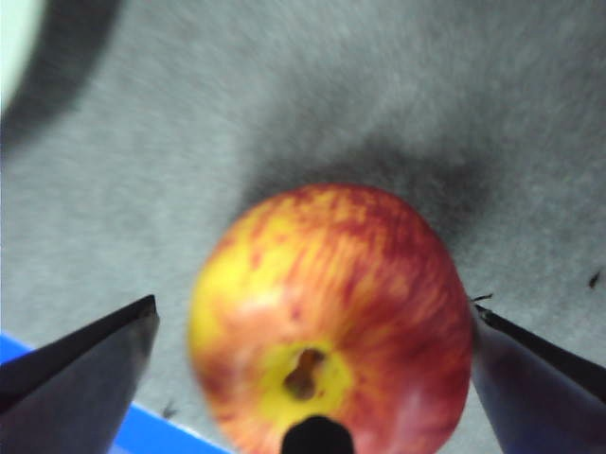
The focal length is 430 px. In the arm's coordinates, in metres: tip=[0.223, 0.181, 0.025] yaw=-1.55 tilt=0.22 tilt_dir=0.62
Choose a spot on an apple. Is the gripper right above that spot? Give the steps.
Apple: pixel (351, 256)
Spot straight below the gripper: (310, 308)
Offset right in the picture ≈ 0.014 m
Offset up in the picture ≈ 0.026 m
Picture right, in the arm's axes = (cos(yaw), sin(yaw)) = (cos(-1.55), sin(-1.55)) = (0.021, -1.000)
Picture up, in the arm's axes = (-sin(yaw), cos(yaw)) = (1.000, 0.021)
Move = offset right * picture right + offset up * picture up = 0.014 * (0.021, -1.000) + 0.026 * (1.000, 0.021) = (0.026, -0.013) m
Target = tip + move = (0.223, 0.181) + (0.026, -0.013) = (0.249, 0.168) m
Length of the move = sqrt(0.026^2 + (-0.013)^2) = 0.029 m
Lined up (within 0.02 m)? 0.029 >= 0.02, so no
